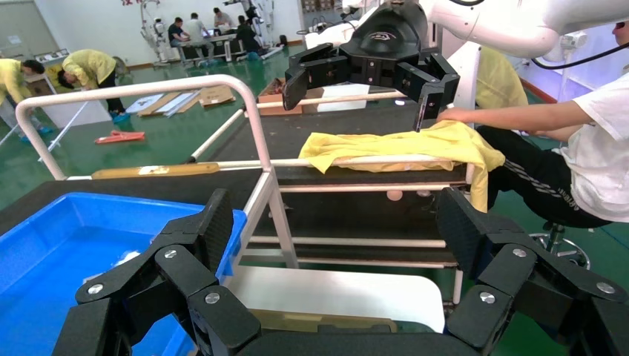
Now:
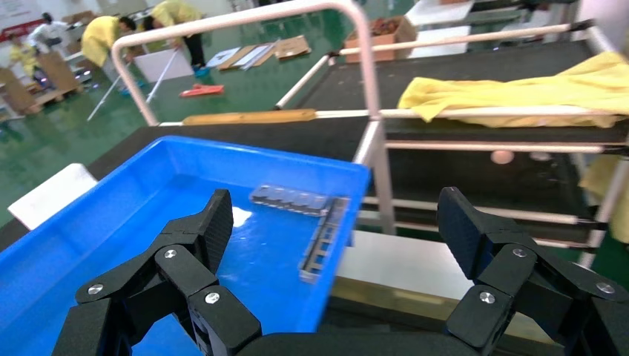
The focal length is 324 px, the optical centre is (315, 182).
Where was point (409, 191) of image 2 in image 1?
[318, 229]
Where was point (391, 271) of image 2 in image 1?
[285, 299]
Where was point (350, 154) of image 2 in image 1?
[243, 202]
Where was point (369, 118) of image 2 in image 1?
[263, 170]
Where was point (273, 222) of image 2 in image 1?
hidden
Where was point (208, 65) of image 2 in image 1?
[128, 111]
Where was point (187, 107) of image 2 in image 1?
[102, 155]
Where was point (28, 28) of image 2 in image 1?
out of view
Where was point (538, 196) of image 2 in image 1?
[422, 226]
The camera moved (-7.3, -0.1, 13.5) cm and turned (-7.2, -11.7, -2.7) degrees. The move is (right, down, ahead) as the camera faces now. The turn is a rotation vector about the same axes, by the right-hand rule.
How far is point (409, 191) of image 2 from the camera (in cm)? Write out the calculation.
Same point in image 1: (318, 229)
Lens distortion: small
Without the rotation = (318, 229) rotated by (7.2, 11.7, 2.7) degrees = (384, 190)
Parallax in x = 384 - 409 = -25 px
Pixels from centre = 384 - 315 = 69 px
Depth = (focal length × move right - pixels from centre × move ahead) / parallax = (324 × (-7.3) - 69 × 13.5) / (-25) = (-2365.2 - 931.5) / (-25) = -3296.7 / (-25) = 131.9 cm
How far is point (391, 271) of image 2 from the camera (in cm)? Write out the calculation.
Same point in image 1: (285, 299)
Lens distortion: small
Without the rotation = (285, 299) rotated by (7.2, 11.7, 2.7) degrees = (347, 255)
Parallax in x = 347 - 391 = -44 px
Pixels from centre = 347 - 315 = 32 px
Depth = (focal length × move right - pixels from centre × move ahead) / parallax = (324 × (-7.3) - 32 × 13.5) / (-44) = (-2365.2 - 432) / (-44) = -2797.2 / (-44) = 63.6 cm
